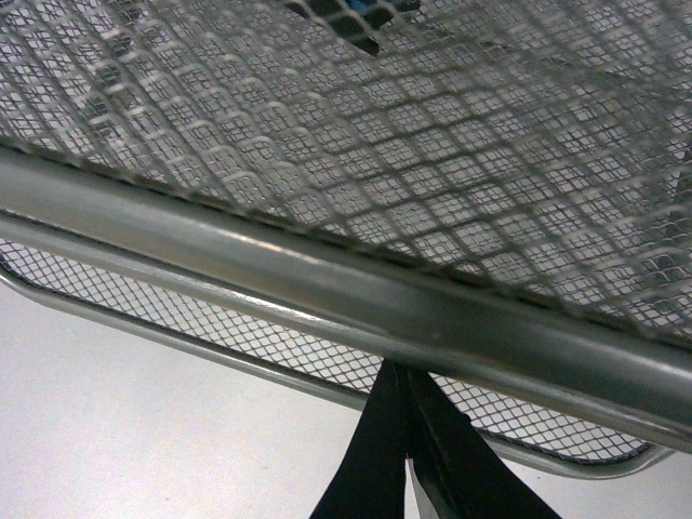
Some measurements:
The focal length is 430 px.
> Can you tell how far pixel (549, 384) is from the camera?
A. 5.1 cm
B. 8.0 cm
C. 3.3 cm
B. 8.0 cm
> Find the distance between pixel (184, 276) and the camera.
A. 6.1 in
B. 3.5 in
B. 3.5 in
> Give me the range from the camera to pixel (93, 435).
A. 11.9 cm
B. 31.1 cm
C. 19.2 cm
C. 19.2 cm
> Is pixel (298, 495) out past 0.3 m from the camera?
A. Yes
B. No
B. No
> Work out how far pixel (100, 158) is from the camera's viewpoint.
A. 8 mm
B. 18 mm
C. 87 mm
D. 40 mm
C. 87 mm
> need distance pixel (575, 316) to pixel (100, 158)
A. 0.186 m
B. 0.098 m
B. 0.098 m
